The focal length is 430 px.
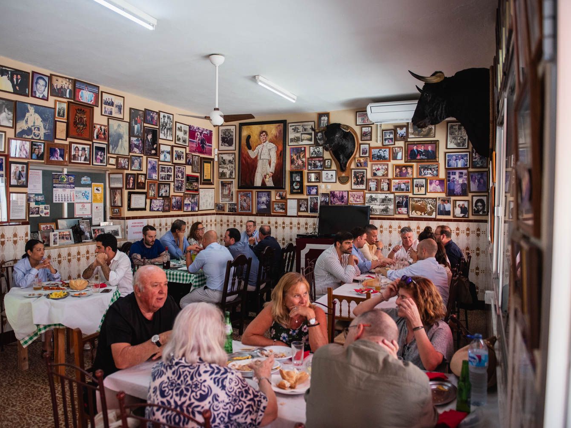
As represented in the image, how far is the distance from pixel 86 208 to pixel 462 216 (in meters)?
6.41

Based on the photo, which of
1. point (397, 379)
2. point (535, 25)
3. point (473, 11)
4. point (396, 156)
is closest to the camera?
point (535, 25)

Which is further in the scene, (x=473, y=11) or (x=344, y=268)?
(x=344, y=268)

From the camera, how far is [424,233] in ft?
21.7

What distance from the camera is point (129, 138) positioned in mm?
7335

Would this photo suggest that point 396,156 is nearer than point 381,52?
No

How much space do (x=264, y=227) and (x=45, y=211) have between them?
3.55 meters

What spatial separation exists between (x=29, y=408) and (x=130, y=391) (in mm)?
2084

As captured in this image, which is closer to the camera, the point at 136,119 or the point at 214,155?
the point at 136,119

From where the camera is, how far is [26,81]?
579cm

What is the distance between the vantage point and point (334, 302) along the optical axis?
12.2ft

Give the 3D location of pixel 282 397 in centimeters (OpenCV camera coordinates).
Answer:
(-2, 95, 225)

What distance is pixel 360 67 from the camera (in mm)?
5884

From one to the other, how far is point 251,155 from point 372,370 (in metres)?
7.92

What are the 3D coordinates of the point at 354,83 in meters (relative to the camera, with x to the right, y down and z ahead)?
(1.06, -2.01, 6.68)

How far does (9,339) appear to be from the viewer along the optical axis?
571 cm

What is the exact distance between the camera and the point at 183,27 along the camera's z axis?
455cm

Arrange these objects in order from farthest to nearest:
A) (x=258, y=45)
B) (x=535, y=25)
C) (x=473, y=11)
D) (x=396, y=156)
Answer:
1. (x=396, y=156)
2. (x=258, y=45)
3. (x=473, y=11)
4. (x=535, y=25)

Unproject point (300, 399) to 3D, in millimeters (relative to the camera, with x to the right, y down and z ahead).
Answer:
(74, 954, 2222)

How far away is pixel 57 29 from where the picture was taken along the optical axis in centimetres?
461

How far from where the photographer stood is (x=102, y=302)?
4335mm

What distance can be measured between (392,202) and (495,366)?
6100 millimetres

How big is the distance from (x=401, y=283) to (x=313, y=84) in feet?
14.8
